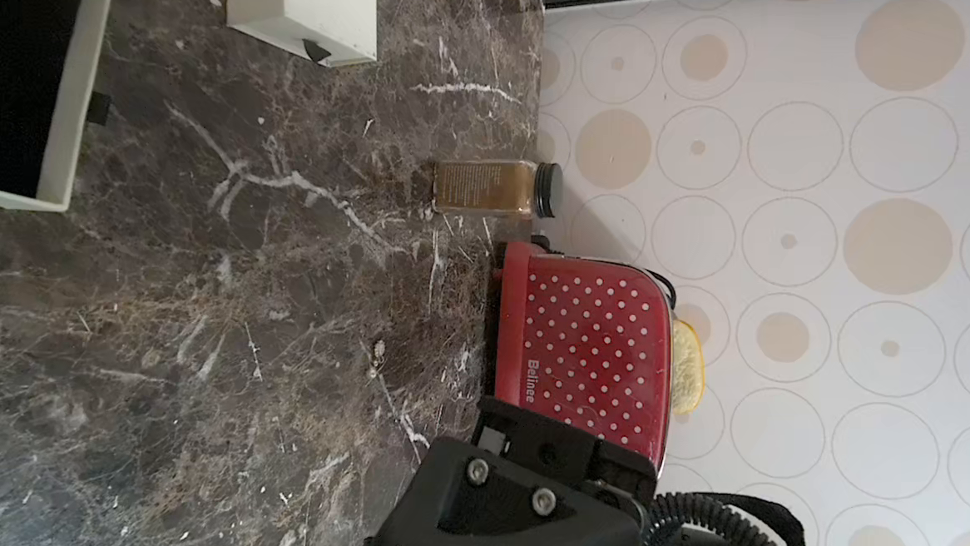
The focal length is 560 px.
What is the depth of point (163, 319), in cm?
25.1
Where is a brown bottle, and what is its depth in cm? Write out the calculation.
Pixel: (477, 187)
Endpoints: (434, 183), (556, 192)
Apparent size = √((556 − 434)² + (192 − 183)²) = 122 px
True size ≈ 10.6 cm
Depth = focal length × true size / apparent size = 560 × 10.6 / 122 = 48.7 cm
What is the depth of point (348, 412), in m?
0.389
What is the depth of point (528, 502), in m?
0.159
